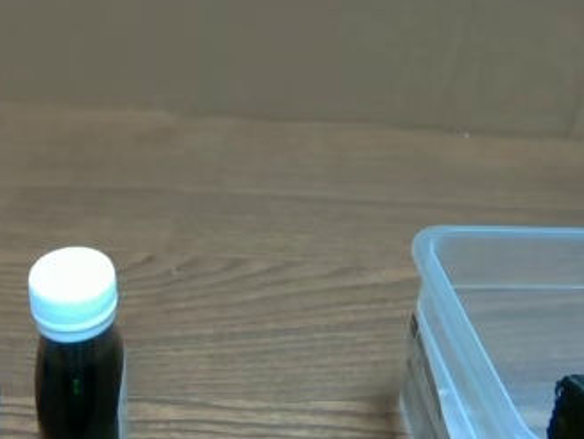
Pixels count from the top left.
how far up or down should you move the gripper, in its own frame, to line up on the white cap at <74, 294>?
4.5 centimeters down

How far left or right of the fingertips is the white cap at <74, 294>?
6.6 centimeters left

